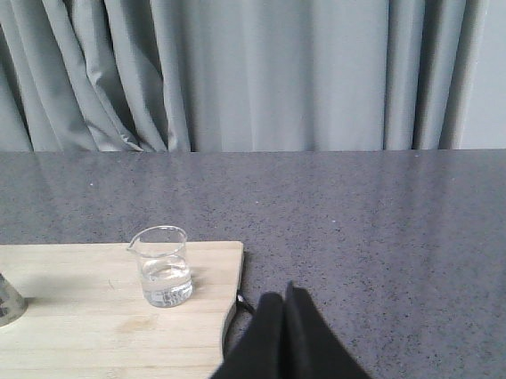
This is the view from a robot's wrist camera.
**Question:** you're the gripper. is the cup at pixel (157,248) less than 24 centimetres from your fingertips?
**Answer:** No

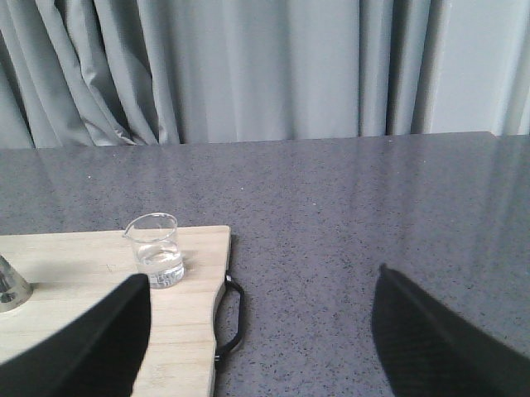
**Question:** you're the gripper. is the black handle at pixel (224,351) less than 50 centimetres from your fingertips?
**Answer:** Yes

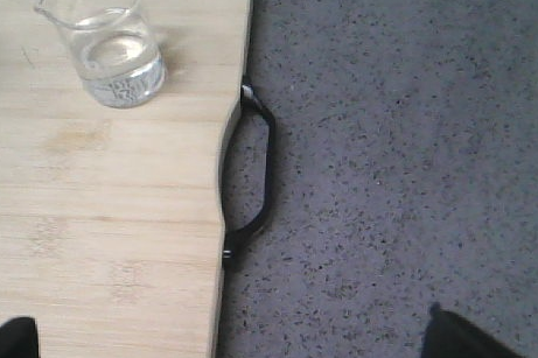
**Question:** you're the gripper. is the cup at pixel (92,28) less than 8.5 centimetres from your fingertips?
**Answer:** No

